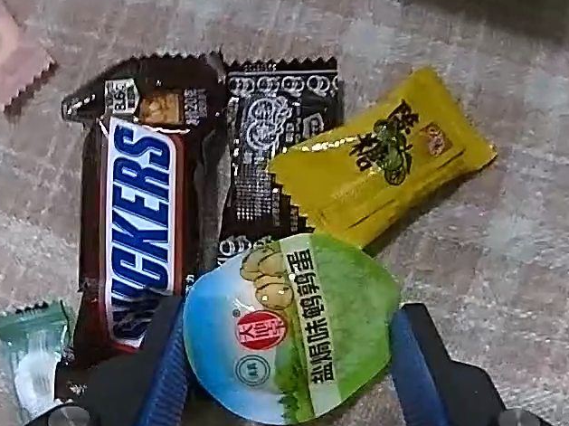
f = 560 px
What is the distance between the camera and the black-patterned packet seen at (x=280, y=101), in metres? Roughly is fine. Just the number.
0.13
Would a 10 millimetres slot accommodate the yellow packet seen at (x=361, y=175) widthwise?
no
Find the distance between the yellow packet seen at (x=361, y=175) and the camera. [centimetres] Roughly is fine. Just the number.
12
